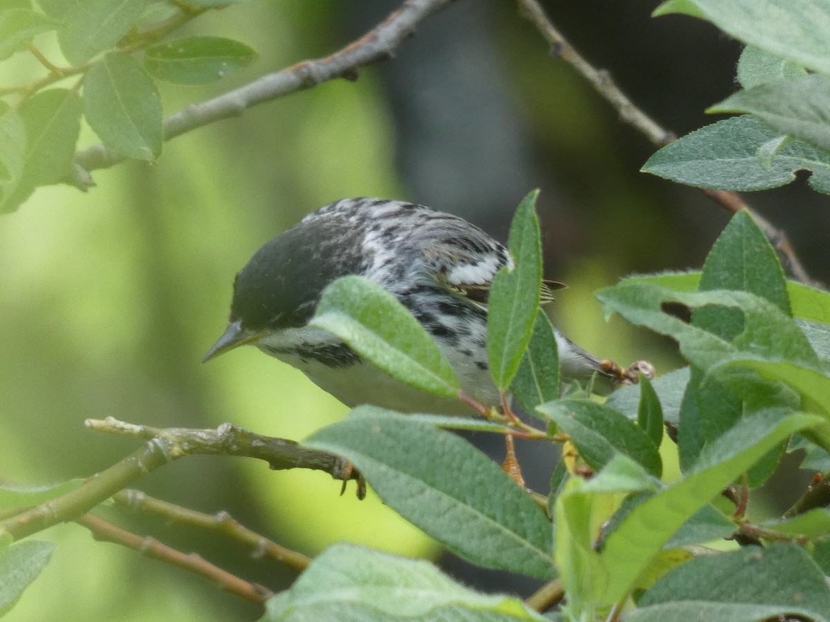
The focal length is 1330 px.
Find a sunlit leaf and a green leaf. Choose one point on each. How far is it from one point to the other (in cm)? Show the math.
Sunlit leaf: at (689, 496), depth ≈ 22.1 cm
Green leaf: at (445, 488), depth ≈ 23.8 cm
Difference in the image plane ≈ 4.0 cm
Depth difference = 23.8 - 22.1 = 1.7 cm
Total distance = √(difference in the image plane² + depth difference²) = √(4.0² + 1.7²) = 4.3 cm
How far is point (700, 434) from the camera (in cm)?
25.2
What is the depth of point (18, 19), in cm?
32.1
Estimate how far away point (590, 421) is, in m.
0.246
